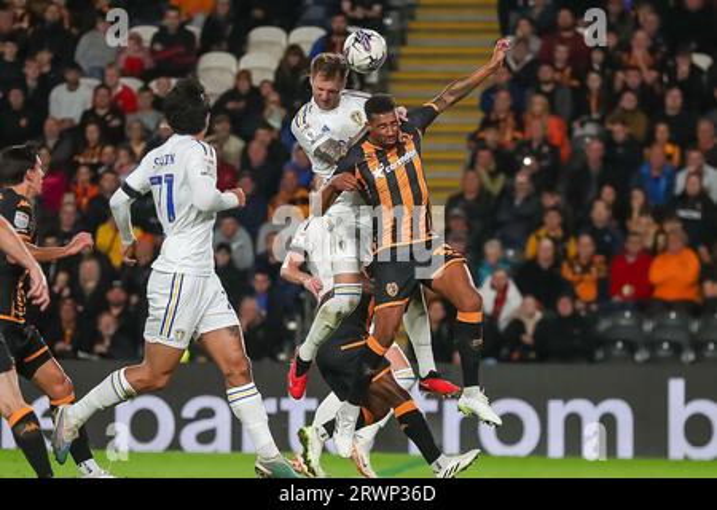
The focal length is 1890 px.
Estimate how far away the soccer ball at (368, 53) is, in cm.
1301.6
